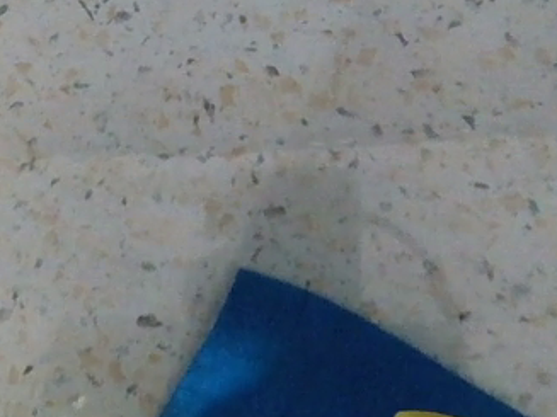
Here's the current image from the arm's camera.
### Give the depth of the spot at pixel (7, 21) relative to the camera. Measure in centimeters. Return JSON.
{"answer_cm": 12.1}

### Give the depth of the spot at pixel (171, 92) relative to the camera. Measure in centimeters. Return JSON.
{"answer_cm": 12.1}

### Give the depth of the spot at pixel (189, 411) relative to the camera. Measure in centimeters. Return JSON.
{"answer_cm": 12.0}

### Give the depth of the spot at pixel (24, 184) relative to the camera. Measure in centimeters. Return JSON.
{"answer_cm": 12.1}

